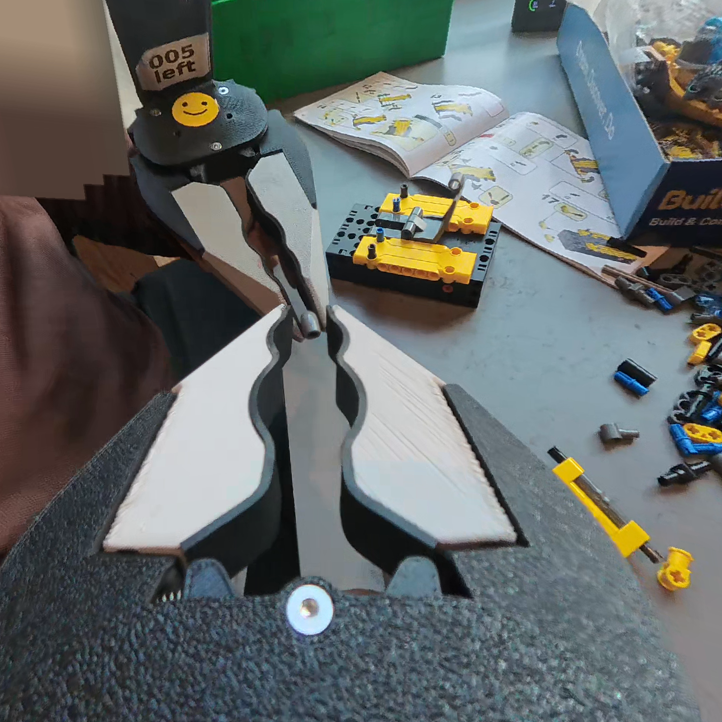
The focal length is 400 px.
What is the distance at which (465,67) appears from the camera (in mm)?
465

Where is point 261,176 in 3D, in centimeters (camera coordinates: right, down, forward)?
(-5.5, -9.8, 20.6)

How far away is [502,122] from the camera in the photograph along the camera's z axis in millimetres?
383

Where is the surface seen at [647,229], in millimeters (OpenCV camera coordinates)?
(177, -84, 278)

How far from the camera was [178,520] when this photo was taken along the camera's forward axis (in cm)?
6.4

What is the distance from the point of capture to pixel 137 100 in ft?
1.361

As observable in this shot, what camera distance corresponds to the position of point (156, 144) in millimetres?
198

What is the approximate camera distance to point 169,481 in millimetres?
70

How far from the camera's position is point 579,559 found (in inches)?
2.64

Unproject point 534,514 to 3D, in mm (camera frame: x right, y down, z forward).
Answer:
(28, 26, 73)

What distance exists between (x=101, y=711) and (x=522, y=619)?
5.2 centimetres

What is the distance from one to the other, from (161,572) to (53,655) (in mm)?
15

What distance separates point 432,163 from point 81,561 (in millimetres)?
382

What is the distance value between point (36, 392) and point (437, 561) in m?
0.245

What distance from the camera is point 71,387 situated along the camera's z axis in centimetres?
22.8

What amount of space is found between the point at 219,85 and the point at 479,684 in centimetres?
27.5

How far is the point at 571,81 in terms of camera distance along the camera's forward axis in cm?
40.4

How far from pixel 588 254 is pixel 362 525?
280 millimetres
